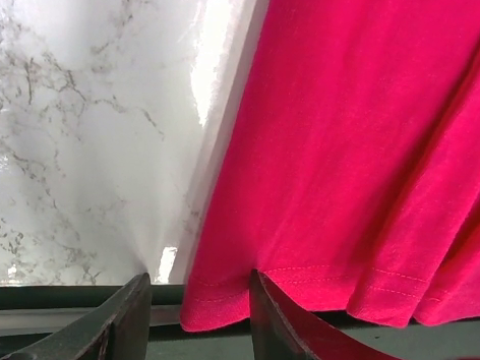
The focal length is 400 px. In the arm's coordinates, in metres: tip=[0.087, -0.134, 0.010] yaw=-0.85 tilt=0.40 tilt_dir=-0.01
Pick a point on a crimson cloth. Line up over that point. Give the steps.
Crimson cloth: at (369, 187)
Spot straight below the gripper: (197, 284)
Gap right in the image ≈ 0.066 m
Gap up in the image ≈ 0.031 m
Image right, in the arm's axes = (cos(yaw), sin(yaw)) = (cos(-0.85), sin(-0.85)) = (0.660, -0.751)
Image up, in the arm's axes = (-sin(yaw), cos(yaw)) = (0.751, 0.660)
Move = gap right × image right + gap up × image up = 0.066 × (0.660, -0.751) + 0.031 × (0.751, 0.660) = (0.067, -0.029) m
Goal = tip + move = (0.087, -0.134) + (0.067, -0.029) = (0.154, -0.163) m
Distance to move = √(0.067² + (-0.029)²) = 0.073 m
Lined up already (within 0.02 m)? 0.073 ≥ 0.02, so no
